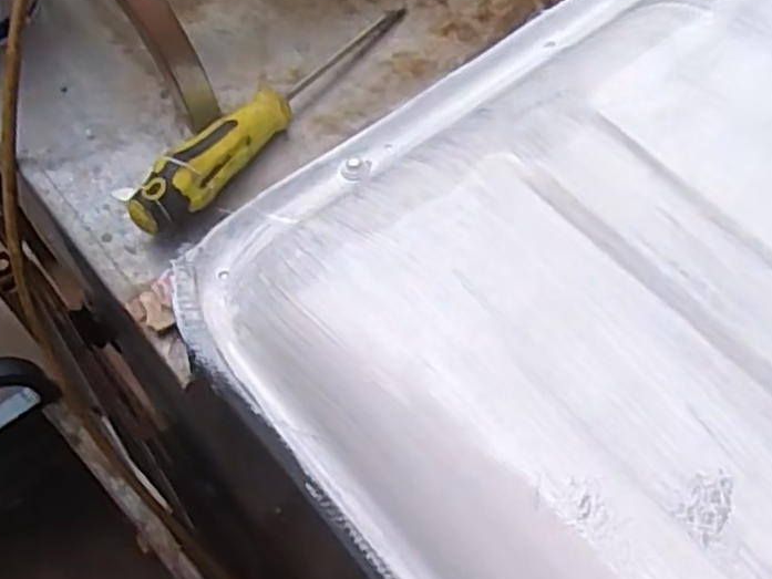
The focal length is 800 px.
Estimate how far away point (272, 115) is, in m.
0.450
